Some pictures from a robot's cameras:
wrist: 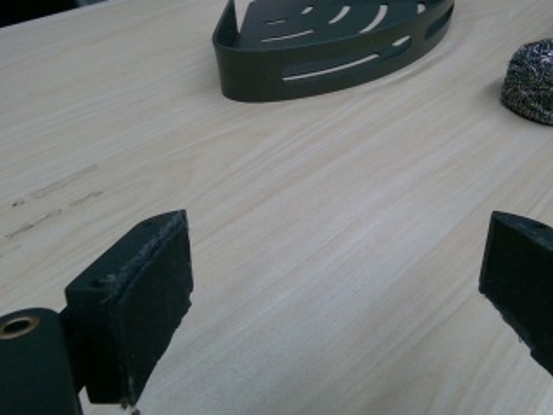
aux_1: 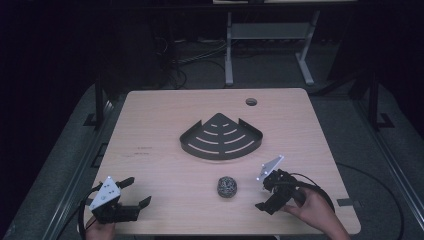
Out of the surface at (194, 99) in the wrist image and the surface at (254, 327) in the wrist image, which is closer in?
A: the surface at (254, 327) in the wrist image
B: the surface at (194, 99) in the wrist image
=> A: the surface at (254, 327) in the wrist image
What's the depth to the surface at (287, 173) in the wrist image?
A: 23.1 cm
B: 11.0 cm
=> A: 23.1 cm
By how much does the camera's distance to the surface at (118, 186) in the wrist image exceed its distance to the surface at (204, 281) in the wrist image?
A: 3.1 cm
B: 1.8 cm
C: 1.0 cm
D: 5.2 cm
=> D: 5.2 cm
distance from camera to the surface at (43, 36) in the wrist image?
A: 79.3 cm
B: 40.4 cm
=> B: 40.4 cm
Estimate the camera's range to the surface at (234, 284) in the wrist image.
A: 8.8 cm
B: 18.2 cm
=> B: 18.2 cm
